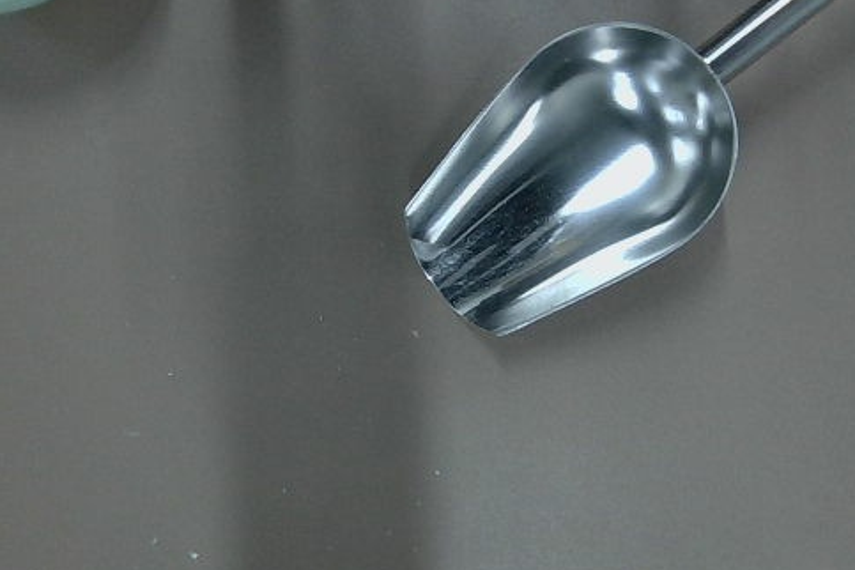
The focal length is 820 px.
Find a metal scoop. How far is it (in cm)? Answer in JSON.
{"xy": [577, 179], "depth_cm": 35.1}
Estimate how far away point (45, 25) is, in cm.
38.4
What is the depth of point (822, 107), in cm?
36.0
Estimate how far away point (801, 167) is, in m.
0.359
